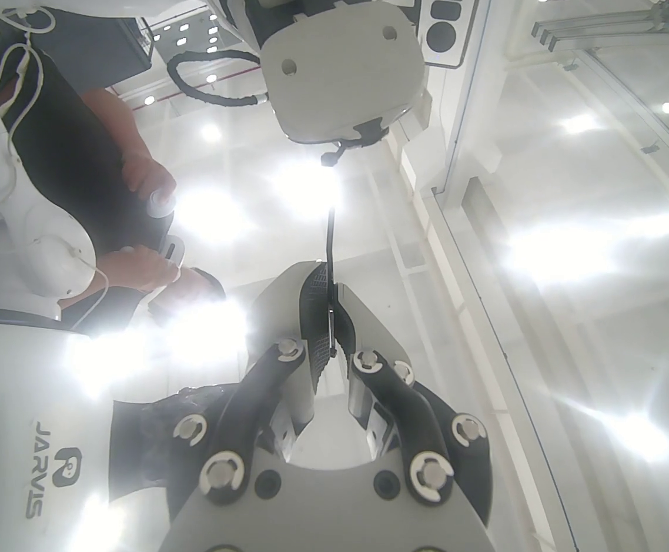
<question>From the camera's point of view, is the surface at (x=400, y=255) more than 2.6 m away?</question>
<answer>yes</answer>
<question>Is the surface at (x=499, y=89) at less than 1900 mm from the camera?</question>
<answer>no</answer>
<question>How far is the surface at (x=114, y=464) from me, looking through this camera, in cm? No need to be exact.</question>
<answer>32 cm or so.</answer>
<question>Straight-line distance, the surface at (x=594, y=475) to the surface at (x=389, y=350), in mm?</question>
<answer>It comes to 5343 mm.</answer>
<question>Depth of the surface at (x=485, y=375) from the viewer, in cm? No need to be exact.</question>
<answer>Its depth is about 434 cm.</answer>
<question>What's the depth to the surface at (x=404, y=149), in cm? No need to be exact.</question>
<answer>Around 539 cm.</answer>
